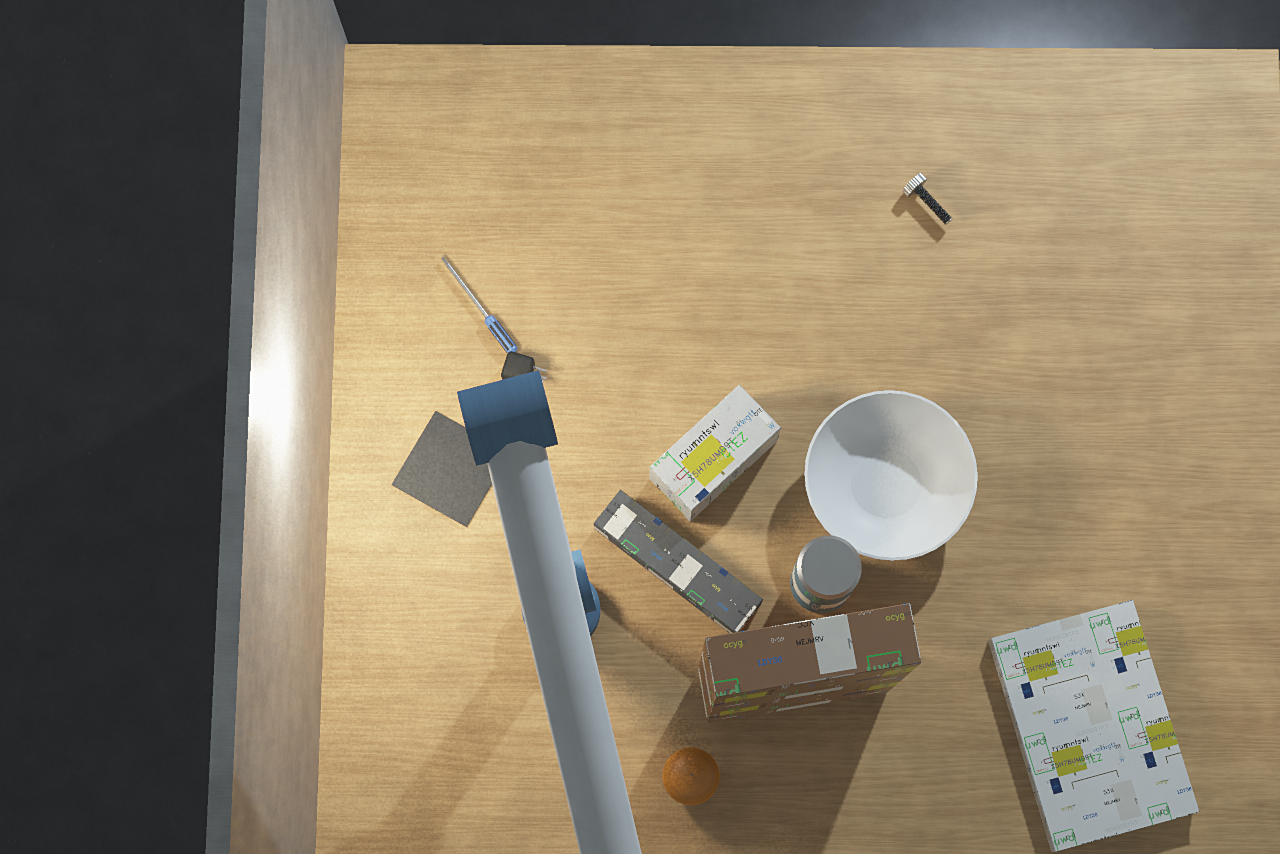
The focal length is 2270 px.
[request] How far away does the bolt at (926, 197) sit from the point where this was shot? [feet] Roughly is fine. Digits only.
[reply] 8
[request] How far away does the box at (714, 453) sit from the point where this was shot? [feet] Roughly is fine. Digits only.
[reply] 8
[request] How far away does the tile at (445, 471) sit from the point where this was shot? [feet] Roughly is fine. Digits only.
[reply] 8
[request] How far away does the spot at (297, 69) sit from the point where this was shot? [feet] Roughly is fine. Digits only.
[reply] 7
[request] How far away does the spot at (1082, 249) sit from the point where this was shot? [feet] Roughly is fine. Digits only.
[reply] 8
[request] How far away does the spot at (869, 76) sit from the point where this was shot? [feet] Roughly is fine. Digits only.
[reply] 8
